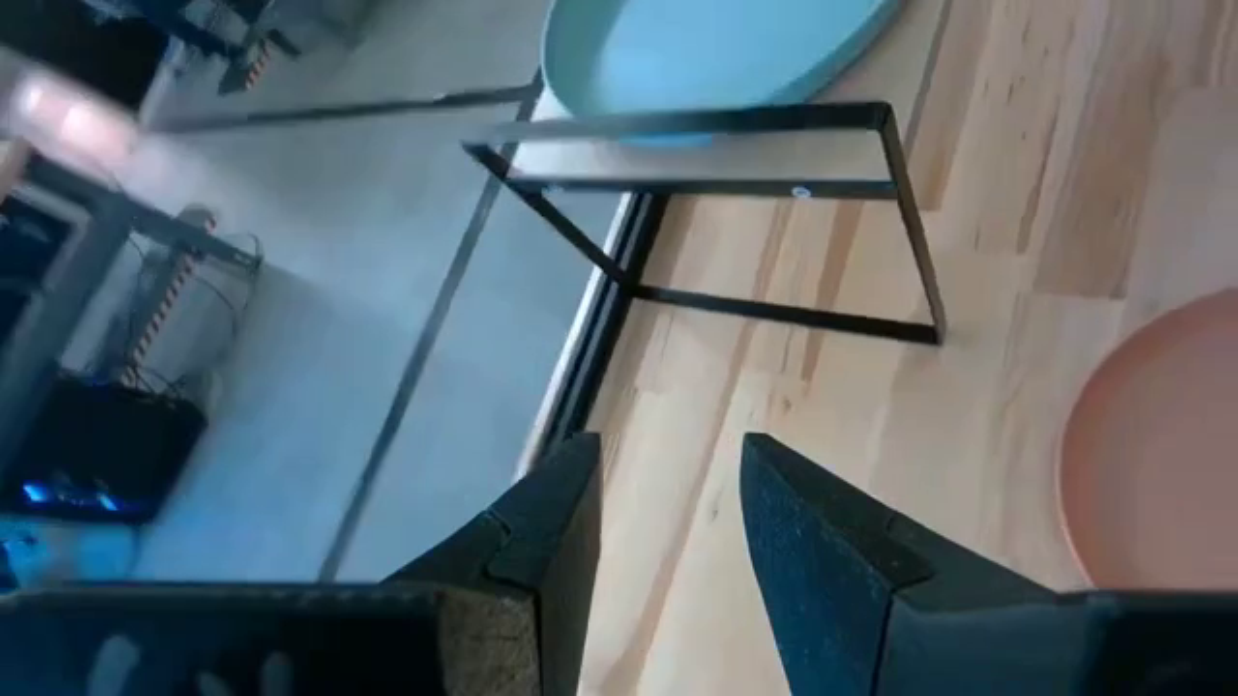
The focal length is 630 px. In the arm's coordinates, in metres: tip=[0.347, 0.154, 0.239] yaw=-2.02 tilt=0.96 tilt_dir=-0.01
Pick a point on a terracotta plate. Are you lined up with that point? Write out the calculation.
Terracotta plate: pixel (1149, 443)
Going straight down, the gripper lands at: (921, 600)
Gap right in the image ~ 0.105 m
Gap up in the image ~ 0.058 m
Image right, in the arm's axes = (cos(yaw), sin(yaw)) = (cos(-2.02), sin(-2.02)) = (-0.434, -0.901)
Image up, in the arm's axes = (-sin(yaw), cos(yaw)) = (0.901, -0.434)
Move = gap right * image right + gap up * image up = 0.105 * (-0.434, -0.901) + 0.058 * (0.901, -0.434) = (0.007, -0.120) m
Target = tip + move = (0.347, 0.154) + (0.007, -0.120) = (0.354, 0.034) m
Distance to move = sqrt(0.007**2 + (-0.120)**2) = 0.120 m
Lined up (within 0.02 m)? 0.120 >= 0.02, so no
